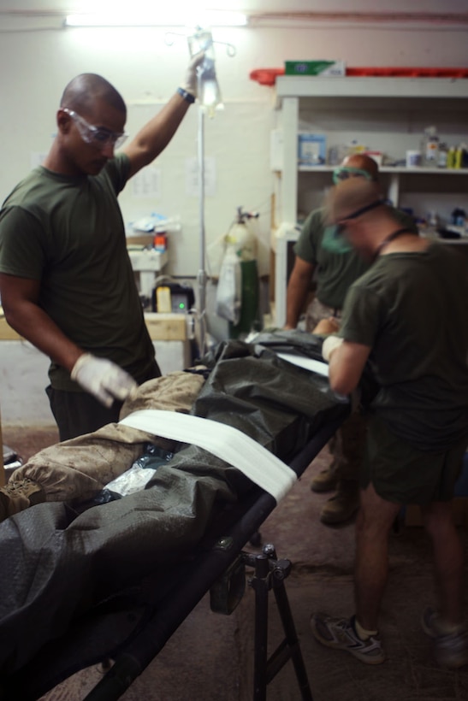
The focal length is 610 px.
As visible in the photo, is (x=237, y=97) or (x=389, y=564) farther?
(x=237, y=97)

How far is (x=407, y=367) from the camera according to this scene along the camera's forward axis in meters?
1.62

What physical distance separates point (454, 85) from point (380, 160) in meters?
0.52

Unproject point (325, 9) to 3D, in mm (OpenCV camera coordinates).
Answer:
(594, -2212, 3936)

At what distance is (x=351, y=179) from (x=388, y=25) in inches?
112

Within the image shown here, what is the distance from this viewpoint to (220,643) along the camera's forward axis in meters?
1.99

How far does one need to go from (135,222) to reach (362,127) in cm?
162

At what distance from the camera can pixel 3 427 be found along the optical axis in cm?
358

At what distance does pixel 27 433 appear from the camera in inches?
138

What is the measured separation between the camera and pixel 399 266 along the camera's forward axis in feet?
5.06

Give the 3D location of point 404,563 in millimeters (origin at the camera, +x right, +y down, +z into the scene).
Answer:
(671, 841, 2391)

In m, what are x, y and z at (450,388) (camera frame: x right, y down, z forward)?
(0.58, 0.10, 1.63)

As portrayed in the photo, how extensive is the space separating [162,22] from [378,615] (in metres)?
3.68

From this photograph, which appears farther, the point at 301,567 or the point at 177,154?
the point at 177,154

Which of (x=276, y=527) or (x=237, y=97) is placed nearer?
(x=276, y=527)

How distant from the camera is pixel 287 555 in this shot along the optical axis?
2.44 m

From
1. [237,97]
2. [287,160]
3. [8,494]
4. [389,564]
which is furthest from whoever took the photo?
[237,97]

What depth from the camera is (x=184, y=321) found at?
340 centimetres

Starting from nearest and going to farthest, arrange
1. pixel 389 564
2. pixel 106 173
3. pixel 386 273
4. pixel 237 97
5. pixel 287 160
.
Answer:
1. pixel 386 273
2. pixel 106 173
3. pixel 389 564
4. pixel 287 160
5. pixel 237 97

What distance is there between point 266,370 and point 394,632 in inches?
42.4

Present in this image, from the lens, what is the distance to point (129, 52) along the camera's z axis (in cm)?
404

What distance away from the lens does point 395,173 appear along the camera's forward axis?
3.58 m

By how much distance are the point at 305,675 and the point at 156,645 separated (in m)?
0.88
